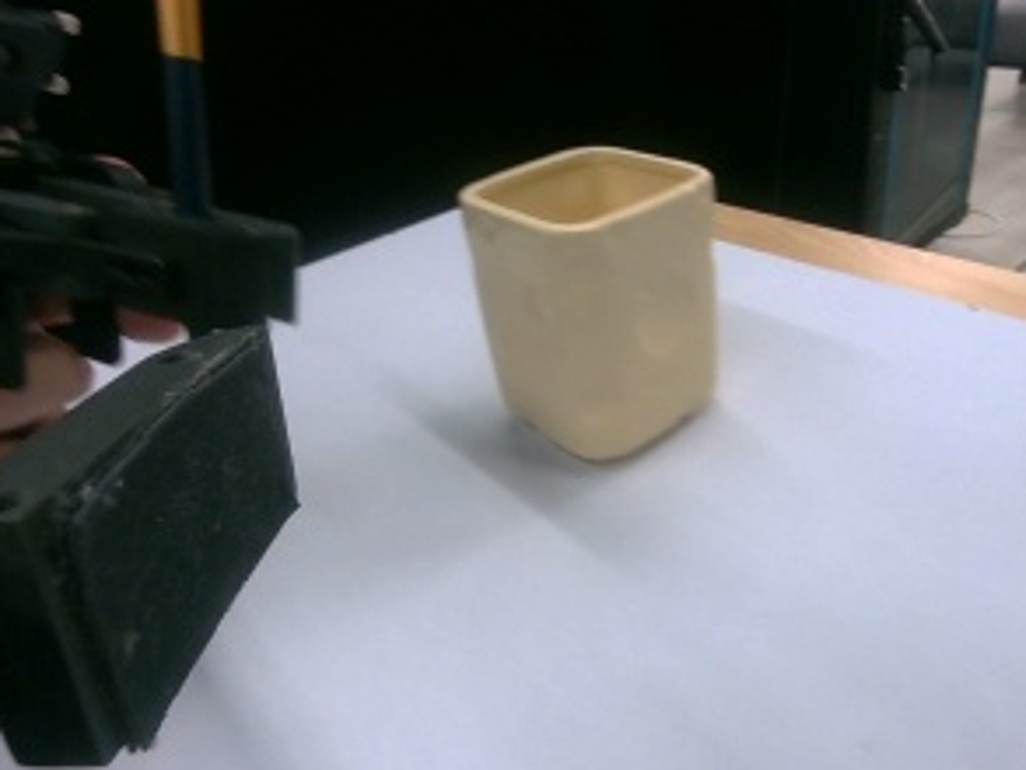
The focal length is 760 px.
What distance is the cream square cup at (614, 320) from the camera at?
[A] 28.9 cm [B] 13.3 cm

A

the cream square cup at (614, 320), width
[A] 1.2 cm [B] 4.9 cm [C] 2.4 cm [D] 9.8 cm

D

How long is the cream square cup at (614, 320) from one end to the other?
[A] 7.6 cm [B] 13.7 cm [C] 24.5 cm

B

